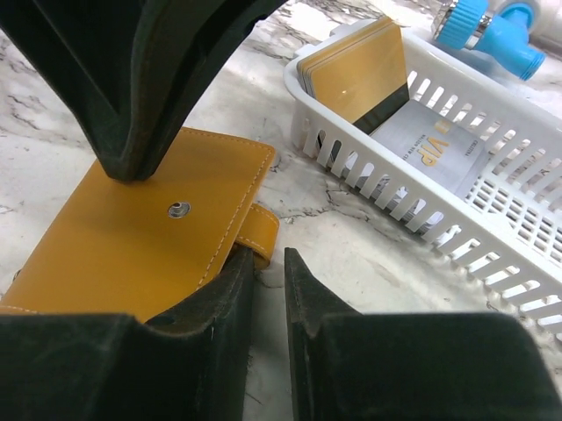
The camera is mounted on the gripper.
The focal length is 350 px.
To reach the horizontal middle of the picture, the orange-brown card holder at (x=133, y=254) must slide right.
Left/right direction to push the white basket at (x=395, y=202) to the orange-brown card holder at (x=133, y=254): left.
